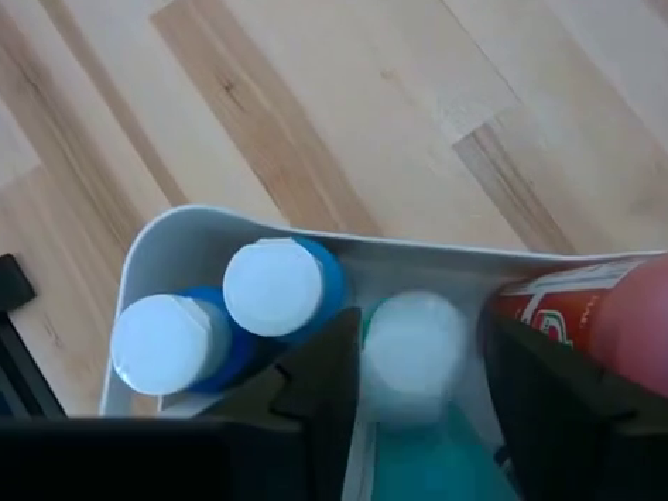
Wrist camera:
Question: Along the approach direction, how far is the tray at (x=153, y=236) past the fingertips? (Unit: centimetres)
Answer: Approx. 4.6 centimetres.

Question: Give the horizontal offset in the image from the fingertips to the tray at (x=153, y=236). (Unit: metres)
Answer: 0.085 metres left.

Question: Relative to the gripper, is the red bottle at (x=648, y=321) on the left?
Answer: No.

